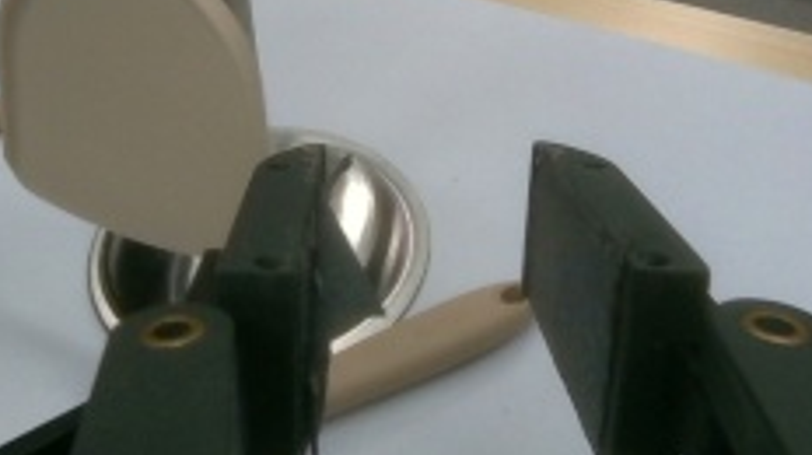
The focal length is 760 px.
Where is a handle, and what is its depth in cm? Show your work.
Location: (446, 337)
Endpoints: (410, 321), (433, 375)
Span in the image = sqrt((433 - 410)^2 + (375 - 321)^2) = 59 px
Physical span ≈ 2.1 cm
Depth = focal length * physical span / span in the image = 760 * 2.1 / 59 = 27.1 cm
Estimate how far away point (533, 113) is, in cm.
39.3
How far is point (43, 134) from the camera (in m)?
0.222
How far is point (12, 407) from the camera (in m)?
0.275
